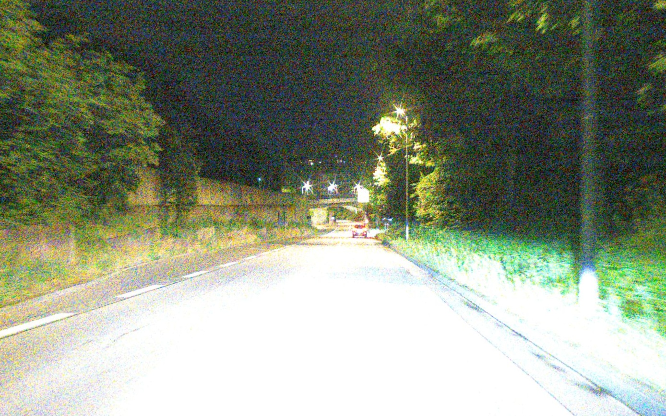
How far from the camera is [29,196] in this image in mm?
20331

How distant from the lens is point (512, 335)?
35.8 ft

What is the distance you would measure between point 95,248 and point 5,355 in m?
17.6

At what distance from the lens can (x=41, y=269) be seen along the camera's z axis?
58.6 feet

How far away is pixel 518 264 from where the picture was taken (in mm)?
19360

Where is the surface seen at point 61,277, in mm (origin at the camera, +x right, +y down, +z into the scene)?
(-6378, 1564, 18604)

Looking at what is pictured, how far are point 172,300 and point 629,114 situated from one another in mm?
10065

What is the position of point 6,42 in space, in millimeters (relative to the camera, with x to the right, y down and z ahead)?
(-6864, -3329, 16805)

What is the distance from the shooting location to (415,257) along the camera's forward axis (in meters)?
33.4

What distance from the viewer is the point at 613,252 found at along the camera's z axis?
46.1 feet

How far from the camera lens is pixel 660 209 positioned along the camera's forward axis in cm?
1388

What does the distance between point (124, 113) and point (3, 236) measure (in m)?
9.59

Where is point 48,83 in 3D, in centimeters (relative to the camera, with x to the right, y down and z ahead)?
(-661, -277, 1850)

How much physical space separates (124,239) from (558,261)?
61.4ft

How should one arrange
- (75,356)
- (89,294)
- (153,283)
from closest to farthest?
(75,356)
(89,294)
(153,283)

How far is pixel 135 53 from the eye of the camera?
2886 inches

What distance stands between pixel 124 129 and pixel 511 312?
660 inches

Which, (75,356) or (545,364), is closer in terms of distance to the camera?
(545,364)

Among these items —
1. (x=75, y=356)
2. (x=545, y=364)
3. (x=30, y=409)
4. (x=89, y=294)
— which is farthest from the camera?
(x=89, y=294)

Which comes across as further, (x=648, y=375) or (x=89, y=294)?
(x=89, y=294)

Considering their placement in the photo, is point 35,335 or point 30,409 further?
point 35,335

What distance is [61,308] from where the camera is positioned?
46.2 ft

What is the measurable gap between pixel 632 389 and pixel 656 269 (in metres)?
5.59
